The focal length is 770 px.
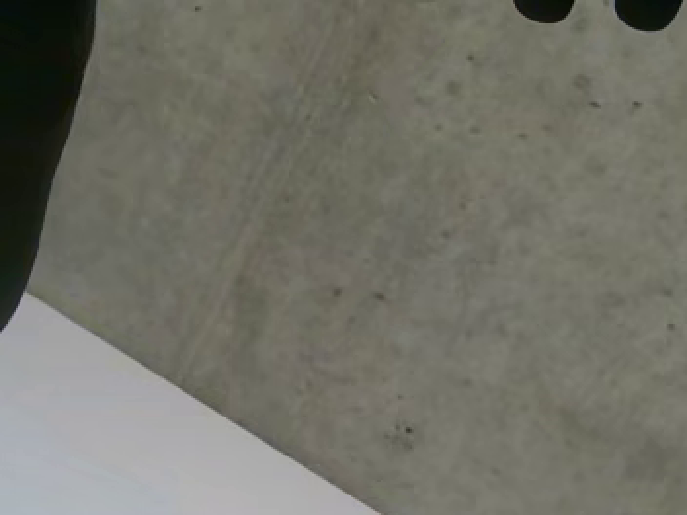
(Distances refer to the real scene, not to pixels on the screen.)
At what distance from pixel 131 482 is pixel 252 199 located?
0.905 ft

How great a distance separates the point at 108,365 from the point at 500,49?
436 mm

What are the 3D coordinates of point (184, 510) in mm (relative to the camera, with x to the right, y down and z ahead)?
(-107, 172, 527)

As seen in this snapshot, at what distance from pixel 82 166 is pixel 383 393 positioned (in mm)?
361

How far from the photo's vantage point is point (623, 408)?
0.601 m

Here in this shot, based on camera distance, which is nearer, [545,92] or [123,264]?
[545,92]

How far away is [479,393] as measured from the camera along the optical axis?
63.9 centimetres

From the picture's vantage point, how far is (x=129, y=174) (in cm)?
74.3

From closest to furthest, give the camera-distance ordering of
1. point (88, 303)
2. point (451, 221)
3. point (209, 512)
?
point (209, 512), point (451, 221), point (88, 303)

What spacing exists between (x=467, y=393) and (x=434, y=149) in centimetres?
20.8

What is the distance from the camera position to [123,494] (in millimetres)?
513

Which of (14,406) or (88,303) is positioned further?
(88,303)

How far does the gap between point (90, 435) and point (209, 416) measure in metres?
0.147

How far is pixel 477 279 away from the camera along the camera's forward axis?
2.098 ft

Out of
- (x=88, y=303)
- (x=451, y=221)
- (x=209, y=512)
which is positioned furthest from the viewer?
(x=88, y=303)

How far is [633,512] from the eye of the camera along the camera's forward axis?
59.9 centimetres

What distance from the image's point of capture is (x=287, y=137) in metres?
0.692

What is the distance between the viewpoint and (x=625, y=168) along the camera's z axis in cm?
60.1

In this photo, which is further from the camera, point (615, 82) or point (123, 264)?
point (123, 264)

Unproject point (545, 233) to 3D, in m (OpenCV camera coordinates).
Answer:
(0.166, -0.020, 0.621)

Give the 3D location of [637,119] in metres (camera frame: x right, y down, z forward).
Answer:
(0.233, -0.109, 0.597)

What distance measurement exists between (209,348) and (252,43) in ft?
0.912

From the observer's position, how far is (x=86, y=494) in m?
0.492
